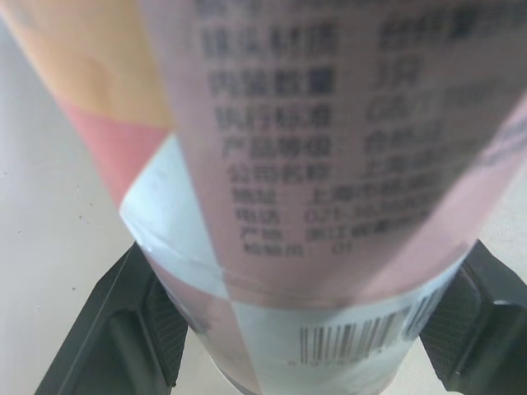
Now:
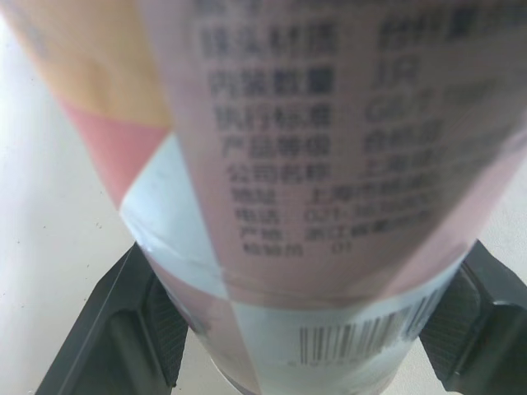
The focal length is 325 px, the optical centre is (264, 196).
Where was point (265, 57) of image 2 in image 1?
moved
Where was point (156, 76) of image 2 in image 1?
moved
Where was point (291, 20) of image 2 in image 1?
moved
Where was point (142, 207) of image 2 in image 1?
on the gripper
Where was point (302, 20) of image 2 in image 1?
moved
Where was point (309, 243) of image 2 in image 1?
moved
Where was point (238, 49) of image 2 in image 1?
moved
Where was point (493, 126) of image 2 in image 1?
moved
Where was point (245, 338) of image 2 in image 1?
moved
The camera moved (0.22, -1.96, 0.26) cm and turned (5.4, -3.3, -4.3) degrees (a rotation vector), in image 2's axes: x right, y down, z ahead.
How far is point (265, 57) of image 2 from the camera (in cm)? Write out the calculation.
Same point in image 1: it moved, so can't triangulate
Depth by eye ≈ 3.6 cm
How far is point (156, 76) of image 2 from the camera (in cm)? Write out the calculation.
Same point in image 1: it moved, so can't triangulate
Depth by eye ≈ 4.0 cm
